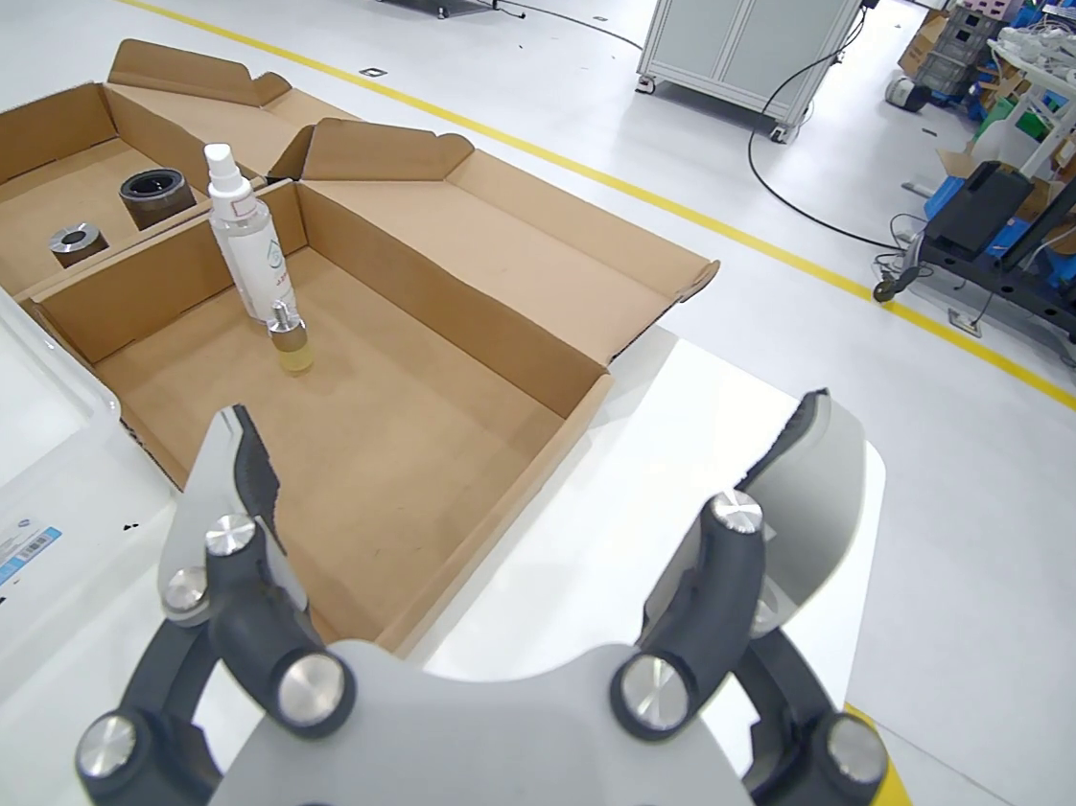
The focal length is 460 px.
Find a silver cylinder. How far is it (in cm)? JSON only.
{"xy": [79, 241], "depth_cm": 34.7}
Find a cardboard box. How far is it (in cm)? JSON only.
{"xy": [466, 301], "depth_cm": 35.4}
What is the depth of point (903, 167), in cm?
254.9
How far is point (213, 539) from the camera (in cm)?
8.1
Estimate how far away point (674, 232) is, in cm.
172.5
